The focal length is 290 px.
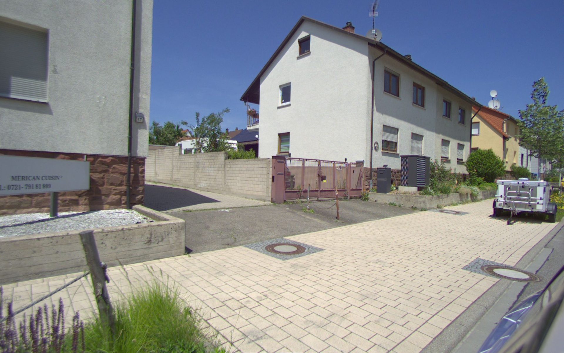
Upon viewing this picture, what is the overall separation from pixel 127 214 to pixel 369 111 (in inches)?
448

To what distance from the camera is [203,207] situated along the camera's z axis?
28.8 ft

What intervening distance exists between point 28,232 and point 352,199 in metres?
11.2

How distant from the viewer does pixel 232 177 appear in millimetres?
12511

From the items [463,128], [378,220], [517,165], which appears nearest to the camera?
[378,220]

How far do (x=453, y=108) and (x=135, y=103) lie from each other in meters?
21.8

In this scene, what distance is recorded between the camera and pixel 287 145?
60.3 feet

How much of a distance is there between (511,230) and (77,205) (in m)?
10.9

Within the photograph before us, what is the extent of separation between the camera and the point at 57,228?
14.9 ft

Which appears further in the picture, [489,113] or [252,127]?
[489,113]

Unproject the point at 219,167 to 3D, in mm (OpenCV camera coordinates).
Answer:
(-2669, -236, 13334)

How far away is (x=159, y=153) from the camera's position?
1927cm

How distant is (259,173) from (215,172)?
3367 mm

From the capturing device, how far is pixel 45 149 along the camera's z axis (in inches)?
234

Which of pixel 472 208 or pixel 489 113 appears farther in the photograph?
pixel 489 113

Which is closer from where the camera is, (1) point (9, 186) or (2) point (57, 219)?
(1) point (9, 186)

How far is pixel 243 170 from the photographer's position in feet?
39.0

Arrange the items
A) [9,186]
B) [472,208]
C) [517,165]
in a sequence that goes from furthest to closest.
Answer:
1. [517,165]
2. [472,208]
3. [9,186]

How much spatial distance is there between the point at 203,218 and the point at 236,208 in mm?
1439

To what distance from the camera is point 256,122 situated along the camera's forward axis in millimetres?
20640

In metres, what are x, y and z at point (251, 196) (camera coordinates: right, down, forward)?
(-1.03, 0.89, 11.43)

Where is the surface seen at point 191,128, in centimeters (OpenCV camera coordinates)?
(-476, -237, 1609)

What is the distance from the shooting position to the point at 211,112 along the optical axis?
1739 cm
